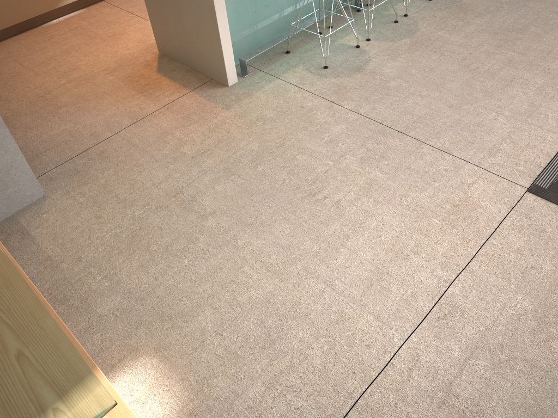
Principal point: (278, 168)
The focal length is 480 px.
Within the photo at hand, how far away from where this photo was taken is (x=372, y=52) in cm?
333

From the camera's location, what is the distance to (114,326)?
190 cm

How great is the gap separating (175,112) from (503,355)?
7.13 ft

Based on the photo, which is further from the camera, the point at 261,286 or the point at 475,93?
the point at 475,93

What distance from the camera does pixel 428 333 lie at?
1771mm

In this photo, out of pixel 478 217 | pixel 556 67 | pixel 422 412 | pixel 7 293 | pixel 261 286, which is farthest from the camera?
pixel 556 67

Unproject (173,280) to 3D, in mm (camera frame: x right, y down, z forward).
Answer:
(-450, 474, 2046)

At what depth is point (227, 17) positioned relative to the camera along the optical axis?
3.11 meters

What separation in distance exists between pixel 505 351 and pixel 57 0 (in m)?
4.18

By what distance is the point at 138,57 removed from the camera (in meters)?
3.56

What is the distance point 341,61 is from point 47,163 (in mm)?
1952

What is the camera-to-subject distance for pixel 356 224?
2190 mm

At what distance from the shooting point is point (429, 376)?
1.66 metres

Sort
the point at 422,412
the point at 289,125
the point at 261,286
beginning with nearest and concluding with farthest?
the point at 422,412
the point at 261,286
the point at 289,125

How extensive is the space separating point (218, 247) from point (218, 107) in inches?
43.7

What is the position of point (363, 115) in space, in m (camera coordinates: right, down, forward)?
(0.49, -0.31, 2.80)

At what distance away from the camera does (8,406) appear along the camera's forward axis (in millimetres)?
1186

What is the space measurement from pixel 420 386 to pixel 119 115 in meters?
2.29

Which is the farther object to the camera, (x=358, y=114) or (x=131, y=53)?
(x=131, y=53)

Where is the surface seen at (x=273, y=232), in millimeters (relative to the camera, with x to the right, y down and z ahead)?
(-24, 290, 2198)

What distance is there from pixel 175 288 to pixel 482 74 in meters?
2.26

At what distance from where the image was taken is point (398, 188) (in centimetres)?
234

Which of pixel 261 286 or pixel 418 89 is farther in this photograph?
pixel 418 89
